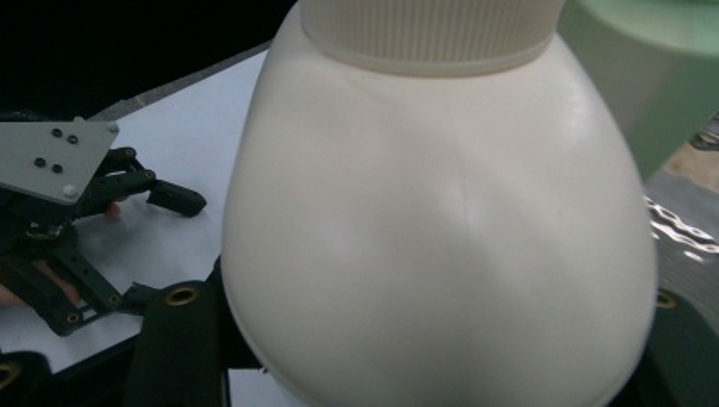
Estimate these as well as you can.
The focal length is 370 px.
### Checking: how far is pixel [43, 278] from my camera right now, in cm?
20.6 centimetres

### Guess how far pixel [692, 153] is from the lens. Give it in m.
0.273 metres

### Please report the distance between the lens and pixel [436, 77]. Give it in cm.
6.6 centimetres

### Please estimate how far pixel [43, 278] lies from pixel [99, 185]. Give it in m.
0.073 metres

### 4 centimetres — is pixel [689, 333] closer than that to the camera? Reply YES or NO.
NO

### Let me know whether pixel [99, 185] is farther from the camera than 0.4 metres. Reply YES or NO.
NO

